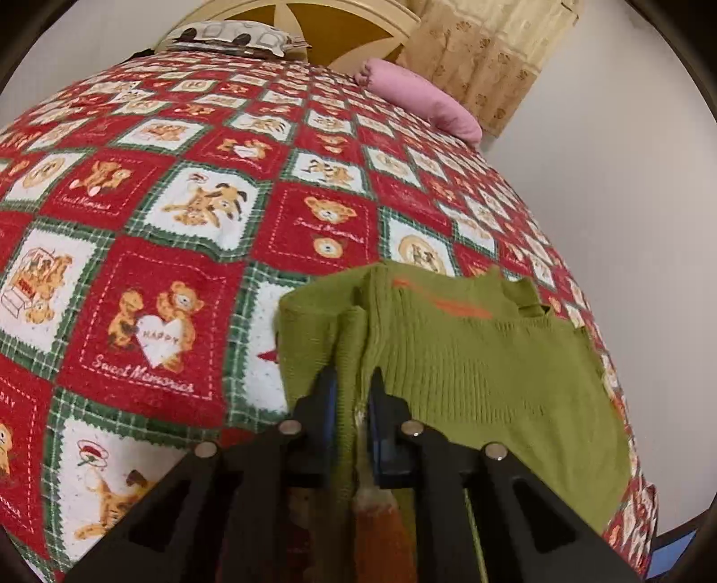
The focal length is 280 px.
**Check whether the spot at pixel x=464, y=391 lies at a greater depth than the spot at pixel x=245, y=109. (Y/N)**
N

**Need depth of the spot at pixel x=519, y=437 from the camera.**
about 12.6 cm

**Out of the spot at pixel x=475, y=84 and the spot at pixel x=349, y=393, which is closer in?**
the spot at pixel x=349, y=393

**How far into the scene is the spot at pixel x=146, y=137, counting from the camera?**
about 15.3 cm

**Give me the range from the camera to the spot at pixel x=406, y=371.**
about 12.5 cm

**Now find how far the spot at pixel x=349, y=393 is from the spot at pixel x=146, y=137.**
about 25.6 cm

